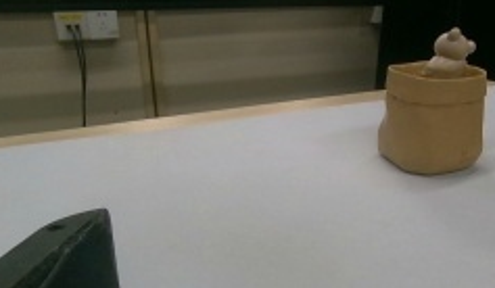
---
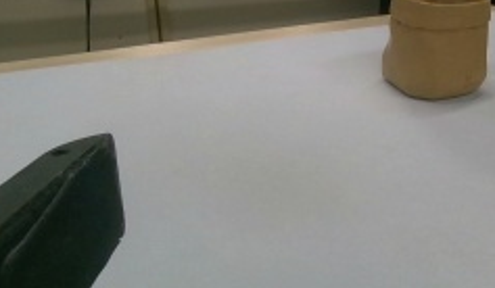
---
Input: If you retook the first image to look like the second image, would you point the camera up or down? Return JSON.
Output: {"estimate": "down"}
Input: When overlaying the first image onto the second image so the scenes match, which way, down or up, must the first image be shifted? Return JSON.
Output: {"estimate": "up"}
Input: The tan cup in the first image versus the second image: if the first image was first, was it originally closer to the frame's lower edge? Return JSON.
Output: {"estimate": "yes"}
